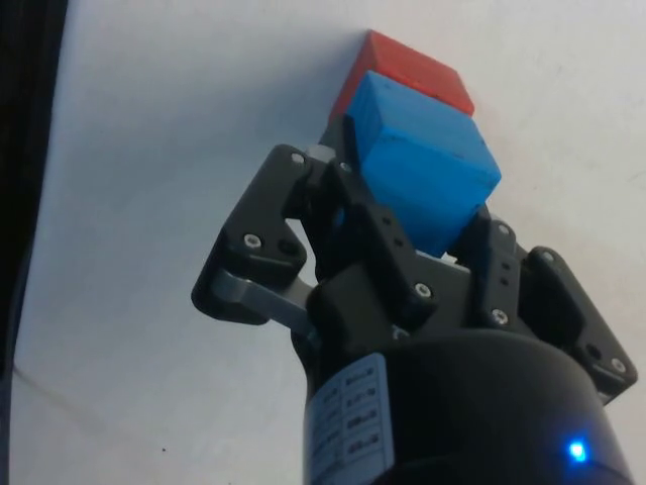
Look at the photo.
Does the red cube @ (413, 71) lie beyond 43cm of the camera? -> no
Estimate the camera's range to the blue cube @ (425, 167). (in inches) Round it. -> The camera is 8in from the blue cube @ (425, 167).
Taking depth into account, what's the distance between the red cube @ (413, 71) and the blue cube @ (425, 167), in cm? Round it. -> Around 9cm, point to point.
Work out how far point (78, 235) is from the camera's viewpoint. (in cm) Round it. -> Maybe 37cm.
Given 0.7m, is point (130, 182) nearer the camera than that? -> yes
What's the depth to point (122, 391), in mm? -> Close to 446mm.
